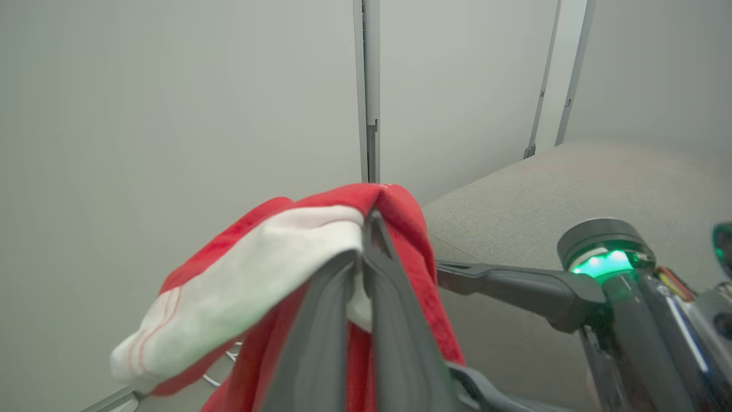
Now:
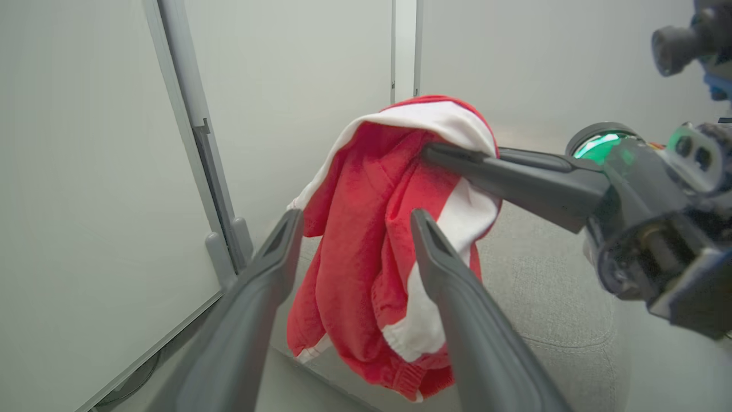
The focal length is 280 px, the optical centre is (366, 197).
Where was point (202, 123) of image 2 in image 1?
[374, 123]
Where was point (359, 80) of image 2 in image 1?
[507, 88]
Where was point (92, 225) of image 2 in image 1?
[298, 187]
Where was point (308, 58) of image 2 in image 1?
[464, 68]
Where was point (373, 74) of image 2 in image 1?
[522, 81]
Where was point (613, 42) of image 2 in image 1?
out of view
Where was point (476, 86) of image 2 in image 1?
[647, 102]
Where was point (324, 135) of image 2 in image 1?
[463, 139]
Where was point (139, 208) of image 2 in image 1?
[325, 181]
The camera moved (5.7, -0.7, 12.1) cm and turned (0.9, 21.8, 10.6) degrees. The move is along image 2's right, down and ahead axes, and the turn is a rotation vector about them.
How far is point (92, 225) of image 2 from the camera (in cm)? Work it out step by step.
In image 1: (298, 187)
Lens distortion: too large to triangulate
Depth by eye ≈ 45.7 cm
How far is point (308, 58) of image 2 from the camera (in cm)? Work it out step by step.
In image 1: (464, 68)
Lens distortion: small
Corrected for the turn = (464, 68) rotated by (-0.9, -21.8, -10.6) degrees = (331, 73)
Parallax in x = 331 - 308 = 23 px
Pixels from centre = 331 - 366 = -35 px
Depth = (focal length * move right - pixels from centre * move ahead) / parallax = (280 * 5.7 - (-35) * 12.1) / 23 = (1596 - (-423.5)) / 23 = 2019.5 / 23 = 87.8 cm
